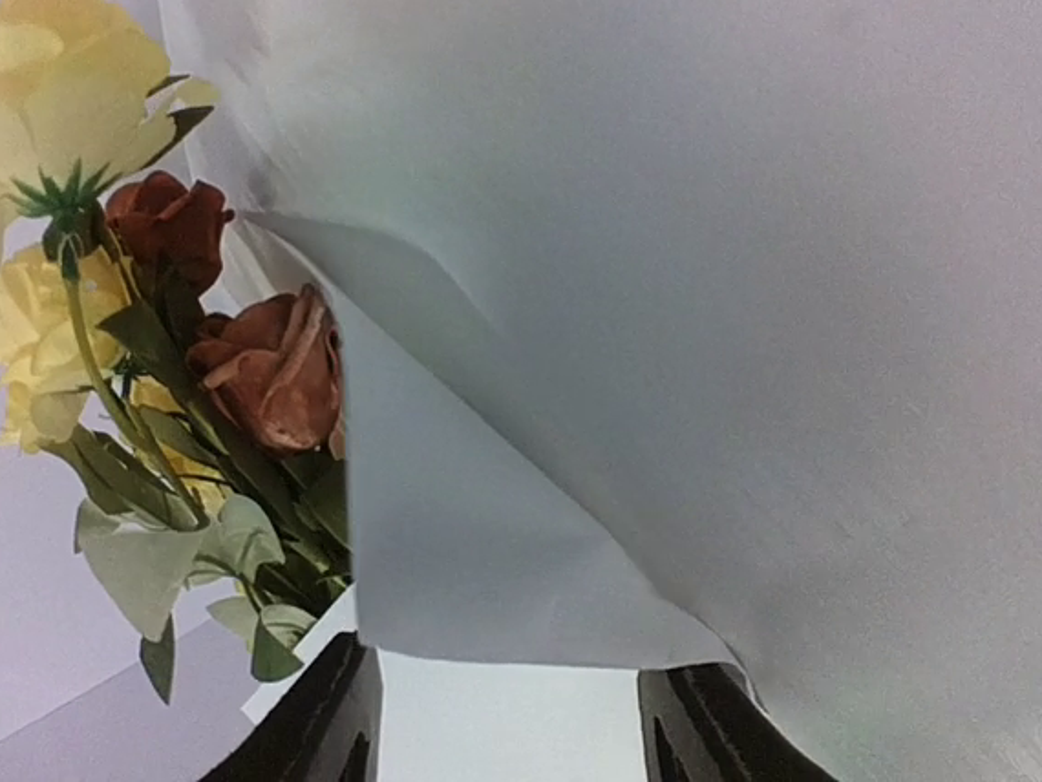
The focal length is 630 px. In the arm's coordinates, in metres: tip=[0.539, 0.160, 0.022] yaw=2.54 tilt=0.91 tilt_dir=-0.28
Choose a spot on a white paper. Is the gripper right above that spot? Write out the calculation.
White paper: at (717, 196)
Going straight down, the gripper lands at: (622, 579)
Error right in the picture: about 0.000 m
Error up in the picture: about 0.074 m
Picture right, in the arm's axes = (cos(yaw), sin(yaw)) = (cos(2.54), sin(2.54)) = (-0.824, 0.566)
Picture up, in the arm's axes = (-sin(yaw), cos(yaw)) = (-0.566, -0.824)
Move = error right * picture right + error up * picture up = 0.000 * (-0.824, 0.566) + 0.074 * (-0.566, -0.824) = (-0.042, -0.061) m
Goal = tip + move = (0.539, 0.160) + (-0.042, -0.061) = (0.497, 0.099) m
Length of the move = sqrt((-0.042)^2 + (-0.061)^2) = 0.074 m
Lined up (within 0.02 m)? 0.074 >= 0.02, so no
